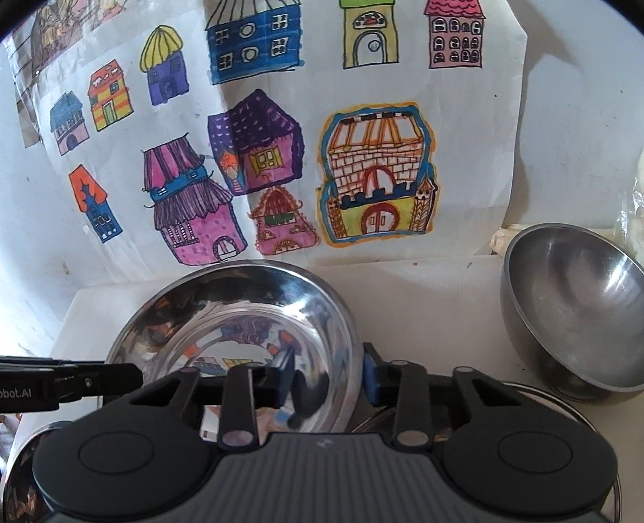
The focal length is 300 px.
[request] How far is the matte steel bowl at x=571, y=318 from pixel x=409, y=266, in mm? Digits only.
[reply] 123
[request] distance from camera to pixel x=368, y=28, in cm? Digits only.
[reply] 12.3
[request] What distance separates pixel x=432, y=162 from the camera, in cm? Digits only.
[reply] 17.7
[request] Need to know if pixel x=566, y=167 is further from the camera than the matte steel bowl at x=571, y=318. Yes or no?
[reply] yes
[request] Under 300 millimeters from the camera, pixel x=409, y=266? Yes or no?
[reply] yes
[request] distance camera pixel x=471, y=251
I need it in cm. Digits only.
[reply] 20.9
